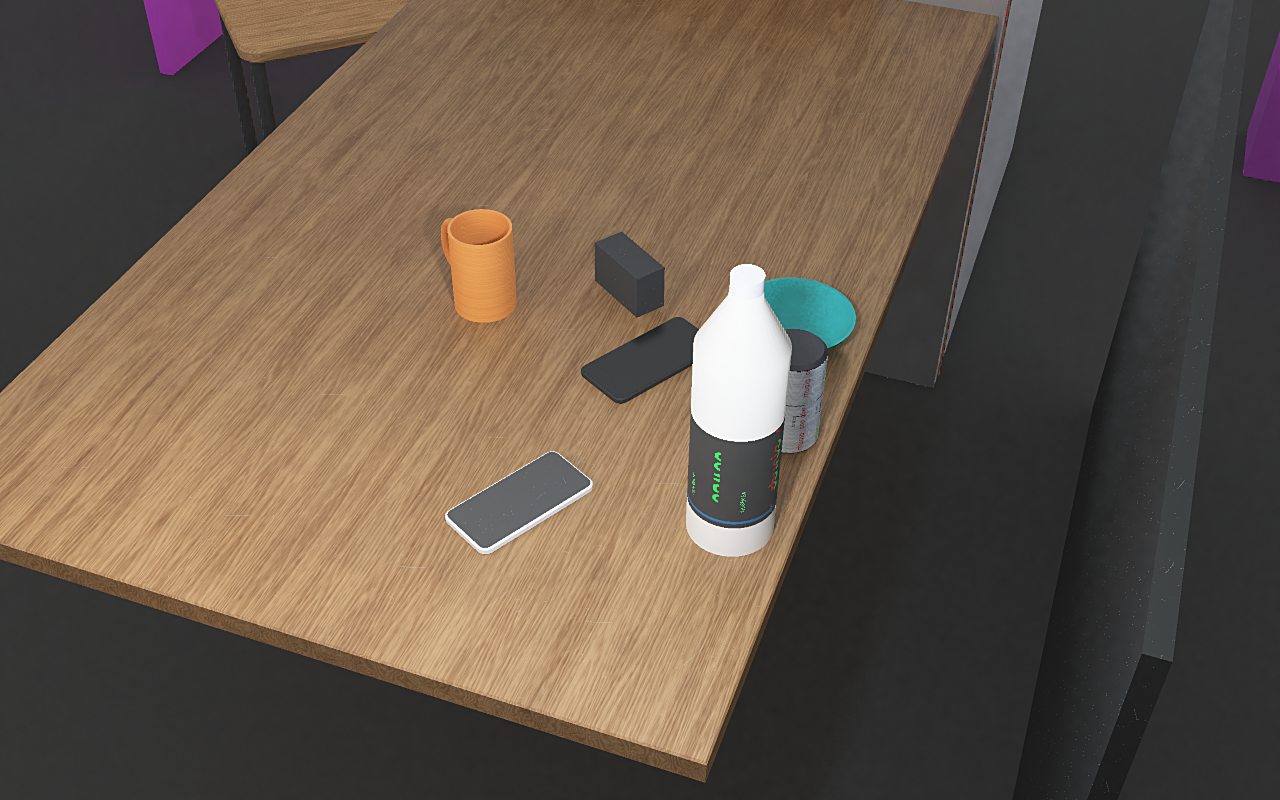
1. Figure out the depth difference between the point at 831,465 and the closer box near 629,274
0.95 m
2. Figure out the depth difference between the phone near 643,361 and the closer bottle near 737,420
0.33 m
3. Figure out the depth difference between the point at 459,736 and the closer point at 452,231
0.52 m
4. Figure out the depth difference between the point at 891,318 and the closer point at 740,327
1.45 m
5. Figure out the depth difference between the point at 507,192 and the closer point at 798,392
0.42 m
